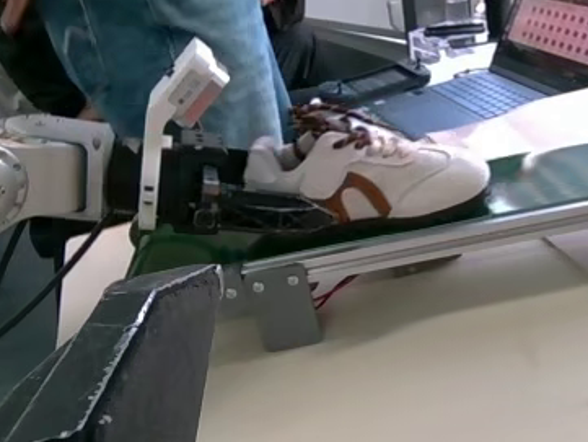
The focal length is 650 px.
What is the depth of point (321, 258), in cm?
40.0
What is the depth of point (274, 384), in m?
0.405
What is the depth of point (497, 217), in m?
0.411
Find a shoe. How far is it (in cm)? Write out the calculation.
Pixel: (347, 163)
Opposite edges: (268, 140), (473, 210)
Apparent span = √((473 - 268)² + (210 - 140)²) = 217 px
Real span ≈ 13.9 cm
Depth = focal length · real span / apparent span = 650 · 13.9 / 217 = 41.6 cm
